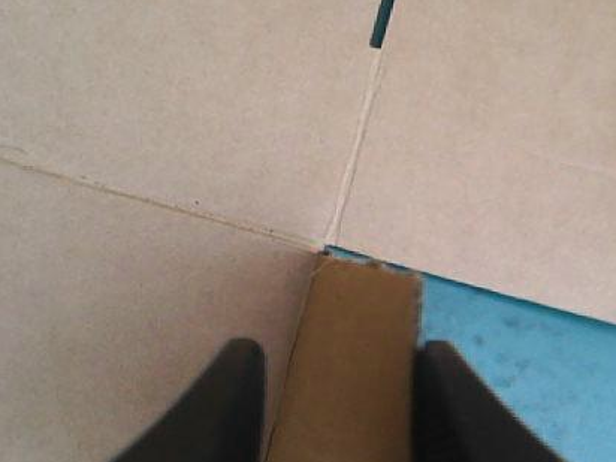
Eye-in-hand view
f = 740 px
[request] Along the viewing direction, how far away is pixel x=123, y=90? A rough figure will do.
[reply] 20cm
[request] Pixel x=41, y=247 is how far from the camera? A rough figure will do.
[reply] 19cm
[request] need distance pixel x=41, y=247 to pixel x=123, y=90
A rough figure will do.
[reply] 5cm
